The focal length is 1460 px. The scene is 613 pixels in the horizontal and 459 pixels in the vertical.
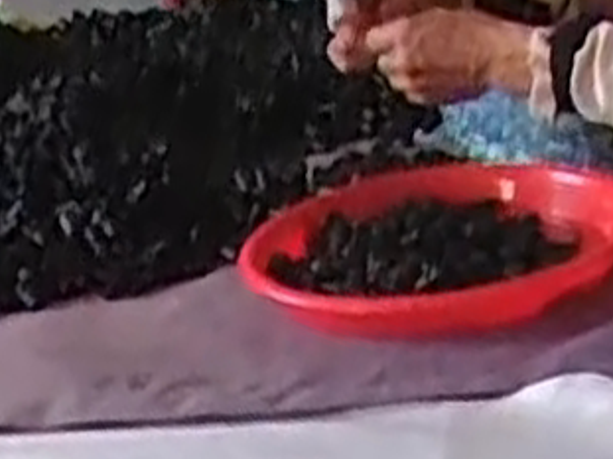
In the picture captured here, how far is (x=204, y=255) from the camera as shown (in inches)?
36.20

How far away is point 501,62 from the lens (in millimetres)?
824

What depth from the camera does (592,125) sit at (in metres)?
0.840

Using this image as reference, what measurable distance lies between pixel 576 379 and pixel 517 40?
0.219 metres

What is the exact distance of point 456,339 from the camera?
748 mm

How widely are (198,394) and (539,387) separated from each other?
19.1 centimetres

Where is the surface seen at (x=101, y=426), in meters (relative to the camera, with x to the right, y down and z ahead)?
(-0.105, 0.101, 0.763)

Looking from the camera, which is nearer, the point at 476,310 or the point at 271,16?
the point at 476,310

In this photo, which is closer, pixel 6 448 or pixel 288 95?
pixel 6 448

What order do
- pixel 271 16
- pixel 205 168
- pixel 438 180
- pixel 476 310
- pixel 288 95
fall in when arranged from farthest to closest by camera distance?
pixel 271 16
pixel 288 95
pixel 205 168
pixel 438 180
pixel 476 310

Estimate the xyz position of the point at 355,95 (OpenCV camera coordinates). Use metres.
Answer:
(0.035, -0.094, 1.025)

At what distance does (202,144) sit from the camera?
3.307 feet

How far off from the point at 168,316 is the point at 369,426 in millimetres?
190

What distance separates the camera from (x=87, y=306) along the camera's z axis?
2.924 ft

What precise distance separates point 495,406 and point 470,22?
0.794ft

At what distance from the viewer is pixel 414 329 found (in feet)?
2.491

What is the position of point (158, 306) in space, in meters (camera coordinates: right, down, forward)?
(-0.087, 0.045, 0.868)

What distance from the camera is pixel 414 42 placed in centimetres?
86.1

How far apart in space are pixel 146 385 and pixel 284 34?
1.683 ft

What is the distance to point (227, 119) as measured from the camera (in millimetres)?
1051

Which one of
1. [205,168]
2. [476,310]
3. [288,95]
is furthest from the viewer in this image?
[288,95]

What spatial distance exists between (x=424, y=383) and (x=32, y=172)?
0.388m

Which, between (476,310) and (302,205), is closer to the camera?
(476,310)
